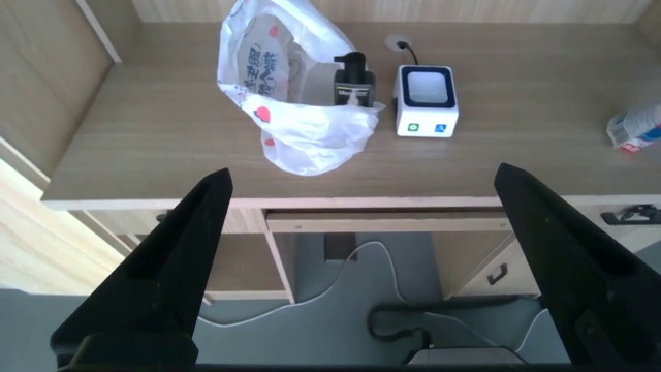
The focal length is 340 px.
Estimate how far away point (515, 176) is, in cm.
11.6
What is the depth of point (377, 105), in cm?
58.4
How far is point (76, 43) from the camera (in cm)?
60.5
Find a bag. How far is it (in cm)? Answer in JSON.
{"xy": [281, 41], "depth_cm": 64.4}
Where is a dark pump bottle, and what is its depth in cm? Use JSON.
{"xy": [354, 79], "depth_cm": 51.2}
